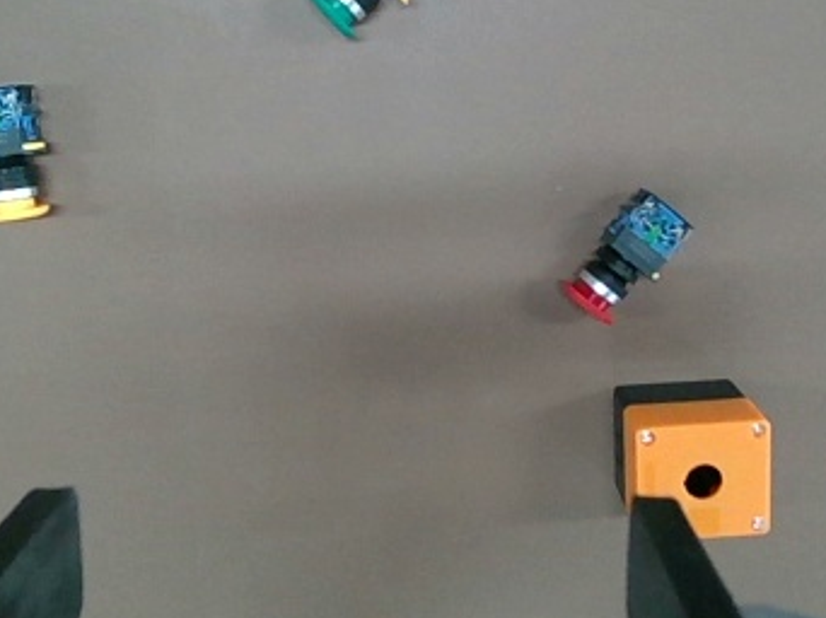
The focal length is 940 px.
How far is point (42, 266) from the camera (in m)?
0.57
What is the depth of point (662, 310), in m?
0.58
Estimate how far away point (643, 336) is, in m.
0.58
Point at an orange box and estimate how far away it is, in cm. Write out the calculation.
Pixel: (694, 438)
Endpoints: (617, 459), (769, 459)
Size in the image = 769 - 617 = 152 px
True size ≈ 8.6 cm
Distance = focal length · true size / size in the image = 940 · 8.6 / 152 = 53.2 cm
